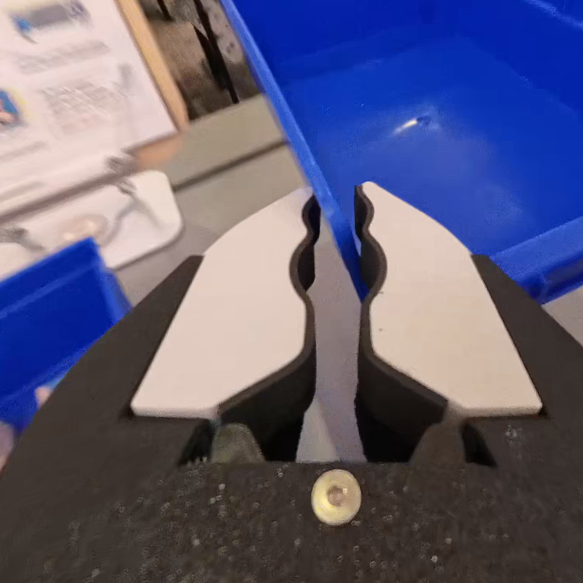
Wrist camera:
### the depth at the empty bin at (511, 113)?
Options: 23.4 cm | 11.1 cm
23.4 cm

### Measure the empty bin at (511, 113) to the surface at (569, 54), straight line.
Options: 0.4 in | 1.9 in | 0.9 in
1.9 in

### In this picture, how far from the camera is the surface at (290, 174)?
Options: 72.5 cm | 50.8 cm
50.8 cm

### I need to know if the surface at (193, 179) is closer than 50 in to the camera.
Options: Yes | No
Yes

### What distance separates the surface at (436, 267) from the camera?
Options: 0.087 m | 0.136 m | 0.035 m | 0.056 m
0.087 m

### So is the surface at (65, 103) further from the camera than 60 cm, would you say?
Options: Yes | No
No

